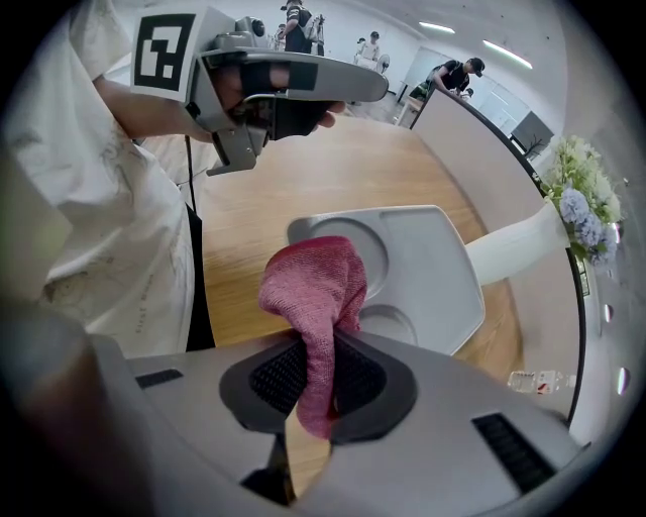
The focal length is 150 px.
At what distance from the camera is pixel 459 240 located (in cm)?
19.1

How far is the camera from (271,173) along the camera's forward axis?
278 mm

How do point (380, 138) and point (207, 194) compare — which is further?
point (380, 138)

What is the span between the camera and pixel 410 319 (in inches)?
5.32

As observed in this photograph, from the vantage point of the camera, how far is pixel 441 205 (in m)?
0.358

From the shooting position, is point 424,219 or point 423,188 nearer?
point 424,219

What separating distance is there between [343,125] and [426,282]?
524 mm

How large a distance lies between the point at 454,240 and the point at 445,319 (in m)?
0.124

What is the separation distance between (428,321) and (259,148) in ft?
0.809

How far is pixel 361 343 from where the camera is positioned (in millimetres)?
77

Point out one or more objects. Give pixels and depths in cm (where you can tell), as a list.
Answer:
- vase (517, 245)
- box (418, 271): 16.0 cm
- cloth (316, 287): 10.3 cm

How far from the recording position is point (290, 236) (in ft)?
0.466

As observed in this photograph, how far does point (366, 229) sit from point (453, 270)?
0.140 metres

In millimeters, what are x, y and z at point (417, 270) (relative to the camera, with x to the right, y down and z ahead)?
(107, 18, 160)

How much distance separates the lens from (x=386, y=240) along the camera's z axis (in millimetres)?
163

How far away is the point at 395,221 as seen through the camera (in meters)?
0.181

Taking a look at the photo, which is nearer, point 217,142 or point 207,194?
point 217,142

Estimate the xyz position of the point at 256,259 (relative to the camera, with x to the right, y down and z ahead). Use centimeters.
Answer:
(-9.9, 0.6, 21.2)
